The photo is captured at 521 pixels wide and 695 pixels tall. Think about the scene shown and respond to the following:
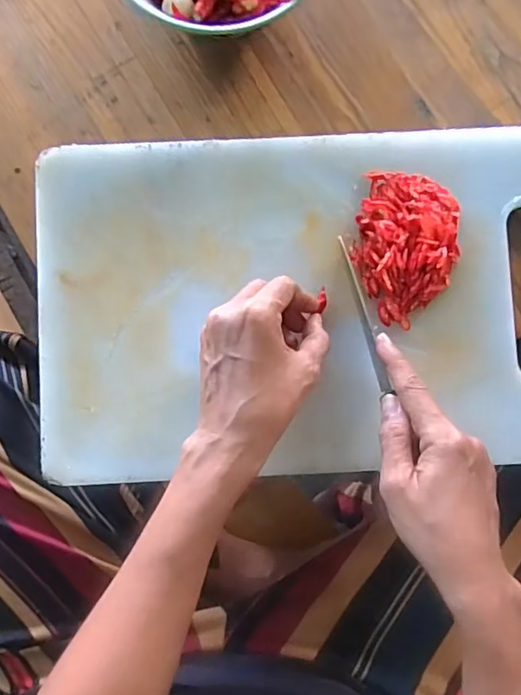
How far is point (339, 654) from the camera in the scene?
0.417 m

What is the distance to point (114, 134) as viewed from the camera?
42.7cm

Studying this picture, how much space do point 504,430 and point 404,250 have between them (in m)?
0.148

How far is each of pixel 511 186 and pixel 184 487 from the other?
0.320 meters

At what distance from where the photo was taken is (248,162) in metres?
0.417

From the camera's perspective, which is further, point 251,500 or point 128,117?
point 251,500

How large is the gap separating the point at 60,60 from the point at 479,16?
32.3cm

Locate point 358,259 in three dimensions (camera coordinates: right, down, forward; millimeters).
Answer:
(71, -62, 402)

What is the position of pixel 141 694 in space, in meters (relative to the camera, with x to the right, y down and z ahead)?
(-0.069, 0.200, 0.296)

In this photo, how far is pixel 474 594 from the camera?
0.959ft

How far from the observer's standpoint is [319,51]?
43.9cm

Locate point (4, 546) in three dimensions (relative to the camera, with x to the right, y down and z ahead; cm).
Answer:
(-20.0, 15.6, 40.9)

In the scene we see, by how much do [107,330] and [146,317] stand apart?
0.095 feet

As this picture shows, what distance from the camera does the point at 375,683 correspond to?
409 mm

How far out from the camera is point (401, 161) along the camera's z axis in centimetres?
41.7

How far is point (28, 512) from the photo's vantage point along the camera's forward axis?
1.361 ft

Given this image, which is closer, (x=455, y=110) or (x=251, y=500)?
(x=455, y=110)

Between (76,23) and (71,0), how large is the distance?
0.019 m

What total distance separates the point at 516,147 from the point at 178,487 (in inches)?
13.55

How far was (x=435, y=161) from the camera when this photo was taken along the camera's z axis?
419mm

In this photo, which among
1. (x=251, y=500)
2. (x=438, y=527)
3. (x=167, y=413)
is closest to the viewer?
(x=438, y=527)

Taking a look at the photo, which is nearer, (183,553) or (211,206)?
(183,553)

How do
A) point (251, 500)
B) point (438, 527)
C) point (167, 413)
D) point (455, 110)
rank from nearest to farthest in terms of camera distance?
point (438, 527), point (167, 413), point (455, 110), point (251, 500)
